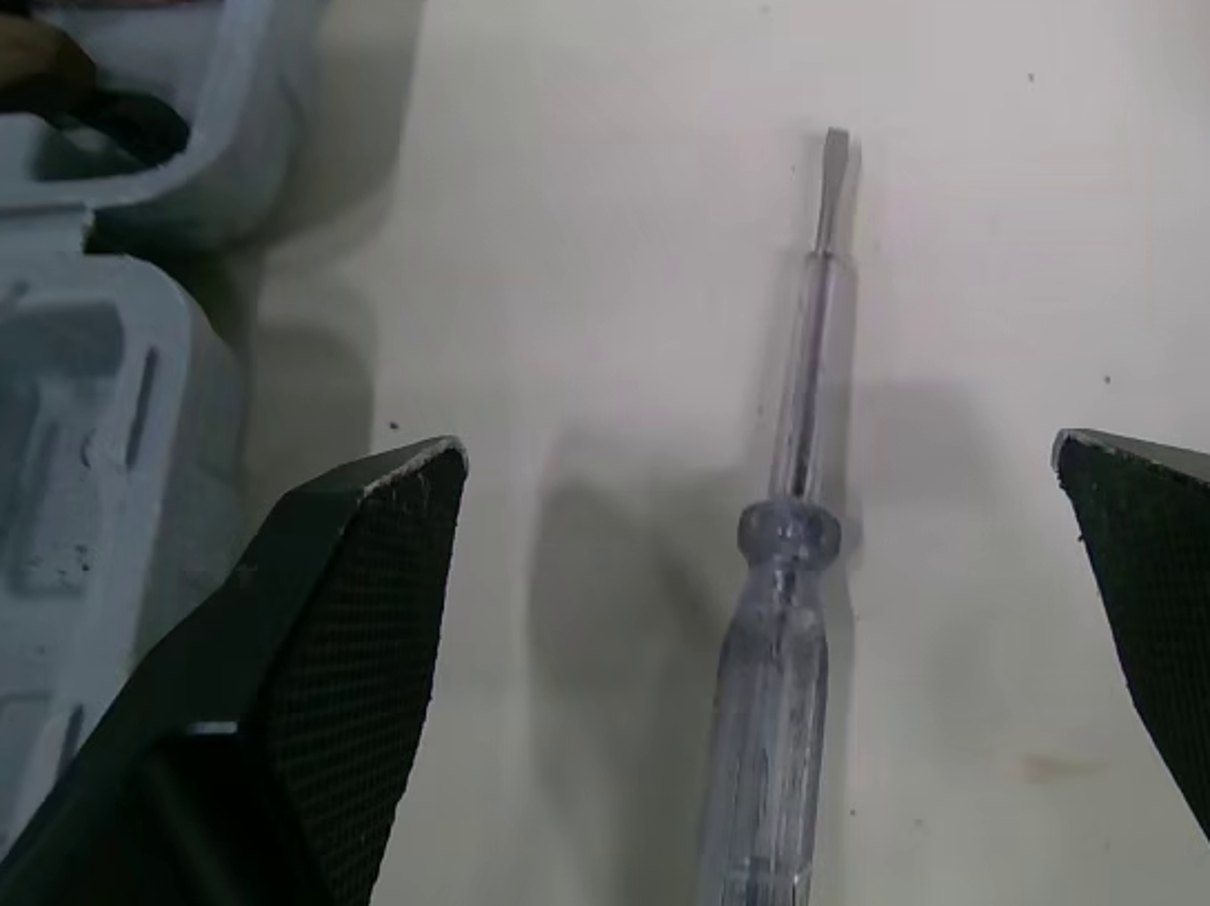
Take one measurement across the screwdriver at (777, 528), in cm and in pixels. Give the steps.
True size ≈ 1.3 cm
Opposite edges: (738, 525), (840, 533)
Apparent size = √((840 - 738)² + (533 - 525)²) = 102 px
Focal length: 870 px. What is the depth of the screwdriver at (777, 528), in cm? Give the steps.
Depth = focal length × true size / apparent size = 870 × 1.3 / 102 = 11.1 cm
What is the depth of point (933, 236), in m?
0.125
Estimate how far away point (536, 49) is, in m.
0.140
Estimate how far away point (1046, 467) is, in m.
0.112
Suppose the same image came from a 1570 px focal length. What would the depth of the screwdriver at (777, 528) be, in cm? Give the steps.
Depth = focal length × true size / apparent size = 1570 × 1.3 / 102 = 20.0 cm
